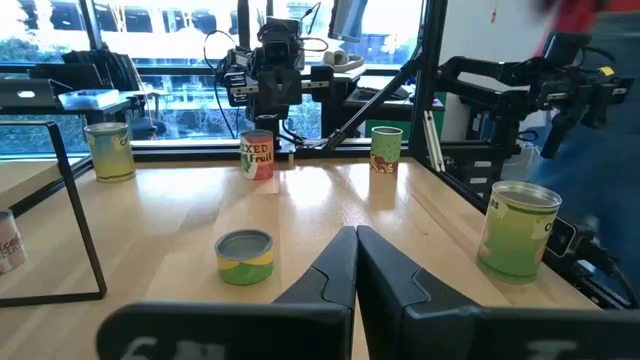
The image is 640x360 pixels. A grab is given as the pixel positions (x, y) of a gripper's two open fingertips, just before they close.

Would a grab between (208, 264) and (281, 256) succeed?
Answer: Yes

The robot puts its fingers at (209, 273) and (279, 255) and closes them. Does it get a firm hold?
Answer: Yes

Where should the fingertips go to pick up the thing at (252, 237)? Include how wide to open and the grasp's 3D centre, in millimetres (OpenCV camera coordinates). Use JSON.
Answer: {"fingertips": [[208, 268], [282, 258]], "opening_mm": 85, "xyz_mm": [-90, 93, 379]}

